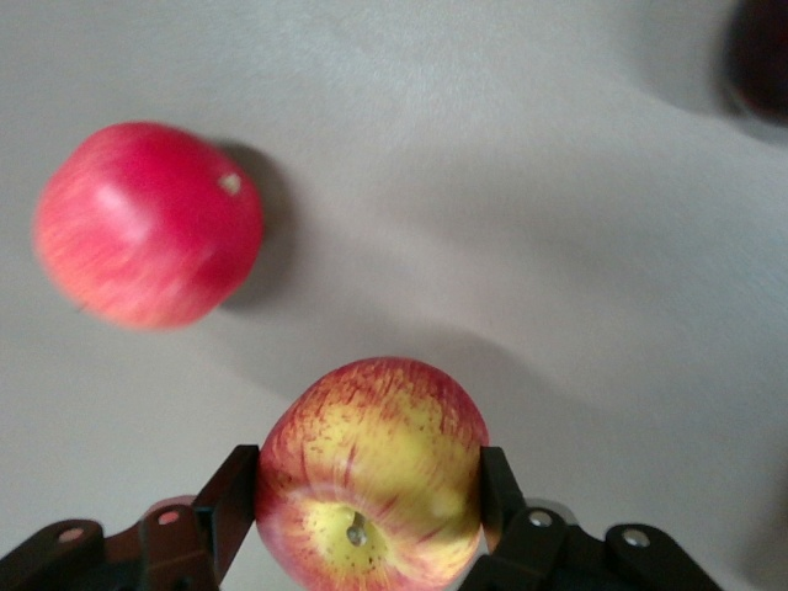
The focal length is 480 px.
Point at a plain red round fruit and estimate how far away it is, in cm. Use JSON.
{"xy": [149, 221], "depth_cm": 15.6}
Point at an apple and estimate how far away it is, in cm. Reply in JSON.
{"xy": [368, 473], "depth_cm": 12.6}
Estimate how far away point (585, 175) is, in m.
0.19
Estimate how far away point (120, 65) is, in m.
0.21
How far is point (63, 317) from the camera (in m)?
0.26
